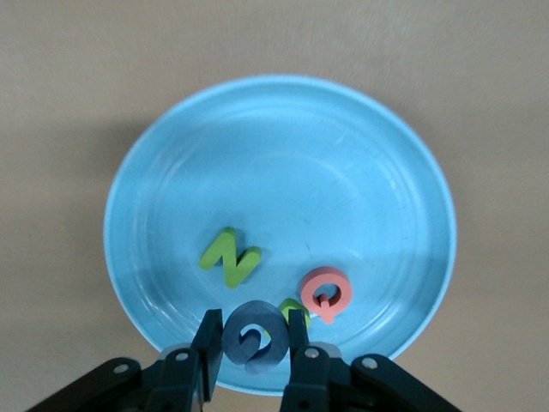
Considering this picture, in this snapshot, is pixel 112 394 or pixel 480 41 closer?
pixel 112 394

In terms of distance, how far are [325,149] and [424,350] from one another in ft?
0.534

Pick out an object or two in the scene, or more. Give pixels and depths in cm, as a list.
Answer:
- pink Q-like letter (326, 293): 21.6 cm
- blue plate (283, 154): 18.9 cm

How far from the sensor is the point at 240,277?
8.16 inches

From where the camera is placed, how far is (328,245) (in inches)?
8.12

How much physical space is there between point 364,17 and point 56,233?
0.734 ft

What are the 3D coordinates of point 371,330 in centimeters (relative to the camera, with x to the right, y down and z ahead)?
(6.2, 8.0, 21.6)

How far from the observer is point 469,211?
202 millimetres

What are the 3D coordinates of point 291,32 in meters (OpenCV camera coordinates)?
(0.008, -0.092, 0.173)

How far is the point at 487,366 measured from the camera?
0.783 ft

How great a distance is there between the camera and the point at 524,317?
0.225 metres

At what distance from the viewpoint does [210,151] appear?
18.8 centimetres

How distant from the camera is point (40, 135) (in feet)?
0.631

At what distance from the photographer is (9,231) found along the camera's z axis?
212 mm

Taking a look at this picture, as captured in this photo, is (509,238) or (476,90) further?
(509,238)

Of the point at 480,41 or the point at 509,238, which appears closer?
the point at 480,41

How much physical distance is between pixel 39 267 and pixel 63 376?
0.305 ft

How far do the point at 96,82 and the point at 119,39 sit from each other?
2.7 centimetres
